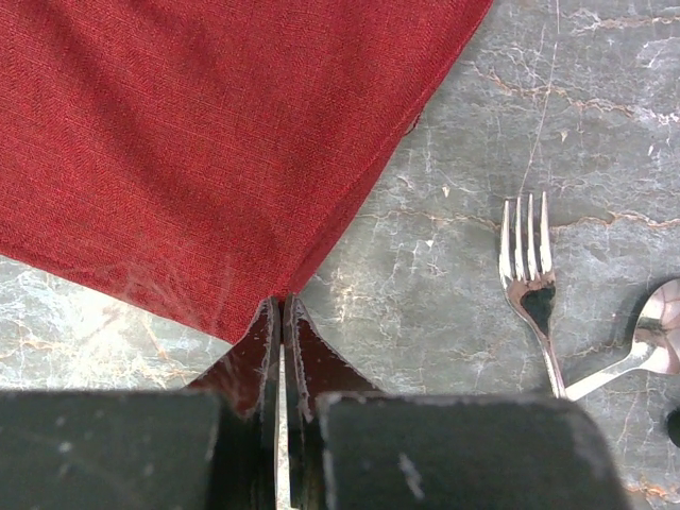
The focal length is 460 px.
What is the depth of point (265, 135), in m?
0.200
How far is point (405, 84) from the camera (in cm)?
19.8
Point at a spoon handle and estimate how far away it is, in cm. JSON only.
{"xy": [587, 385], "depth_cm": 20.2}
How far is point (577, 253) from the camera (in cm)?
20.6
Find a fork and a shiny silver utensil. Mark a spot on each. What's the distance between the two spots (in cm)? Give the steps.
Fork: pixel (530, 289), depth: about 20.5 cm
Shiny silver utensil: pixel (677, 334), depth: about 19.8 cm
Difference across the image: about 6.3 cm
Depth difference = 20.5 - 19.8 = 0.7 cm
Straight-line distance = sqrt(difference across the image^2 + depth difference^2) = sqrt(6.3^2 + 0.7^2) = 6.3 cm
